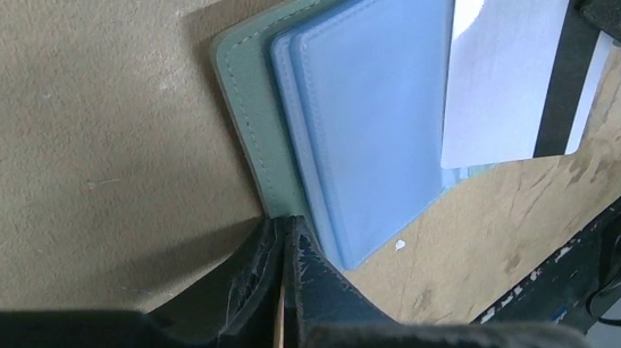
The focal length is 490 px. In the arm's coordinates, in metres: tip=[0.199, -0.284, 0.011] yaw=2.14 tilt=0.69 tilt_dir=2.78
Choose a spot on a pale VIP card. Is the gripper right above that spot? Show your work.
Pale VIP card: pixel (527, 50)
Spot straight below the gripper: (274, 219)
Offset right in the picture ≈ 0.084 m
Offset up in the picture ≈ 0.047 m
Picture right, in the arm's axes = (cos(yaw), sin(yaw)) = (cos(2.14), sin(2.14)) = (-0.539, 0.842)
Picture up, in the arm's axes = (-sin(yaw), cos(yaw)) = (-0.842, -0.539)
Move = offset right × picture right + offset up × picture up = 0.084 × (-0.539, 0.842) + 0.047 × (-0.842, -0.539) = (-0.085, 0.045) m
Target = tip + move = (0.199, -0.284) + (-0.085, 0.045) = (0.114, -0.239) m
Distance to move = √((-0.085)² + 0.045²) = 0.096 m
Lined up (within 0.02 m)? 0.096 ≥ 0.02, so no
